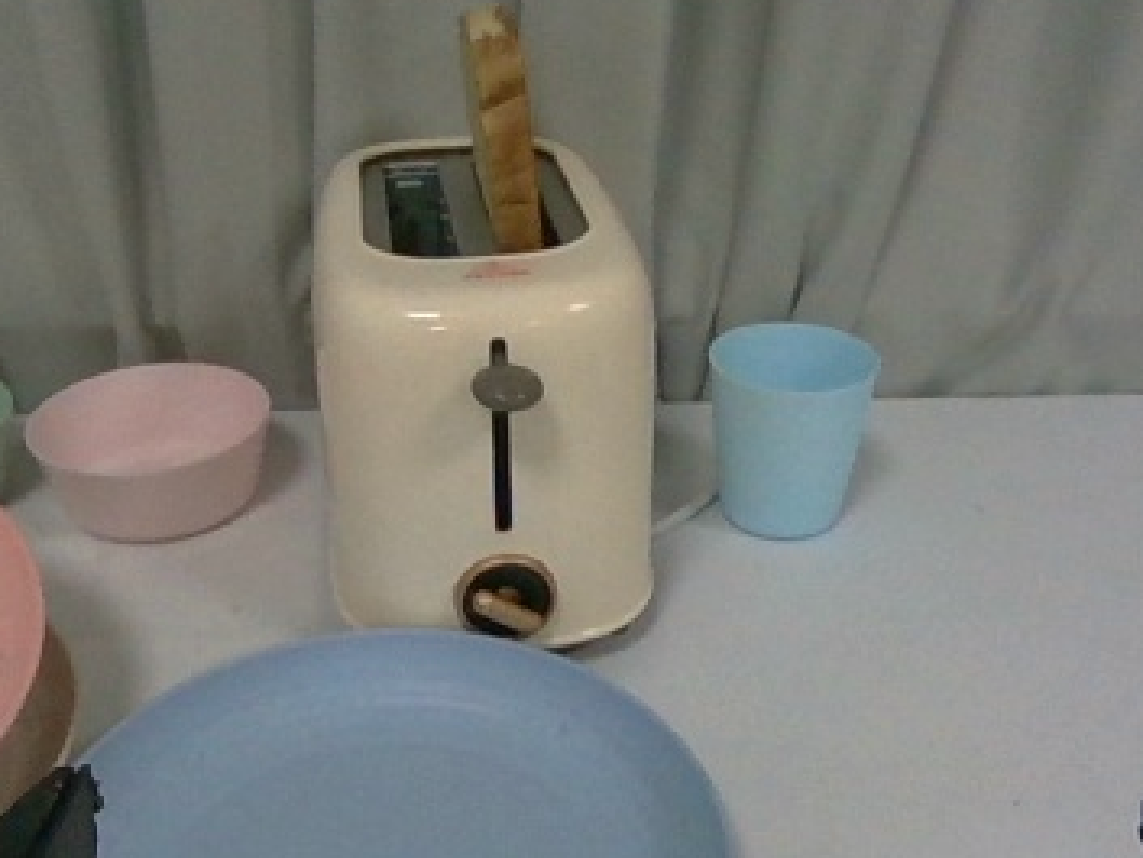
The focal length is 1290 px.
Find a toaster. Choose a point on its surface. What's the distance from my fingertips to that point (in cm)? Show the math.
Where the fingertips would meet: pixel (568, 775), depth ≈ 10.0 cm
Toaster: pixel (484, 373), depth ≈ 44.6 cm
Ahead = object depth - fingertip depth = 44.6 - 10.0 = 34.6 cm
Right of the fingertips ≈ -0.2 cm
Down from the fingertips ≈ -6.1 cm
Distance = sqrt(ahead^2 + right^2 + down^2) = sqrt(34.6^2 + (-0.2)^2 + (-6.1)^2) = 35.1 cm
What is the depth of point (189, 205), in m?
0.64
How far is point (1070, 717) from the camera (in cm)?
49.6
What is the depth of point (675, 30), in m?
0.59
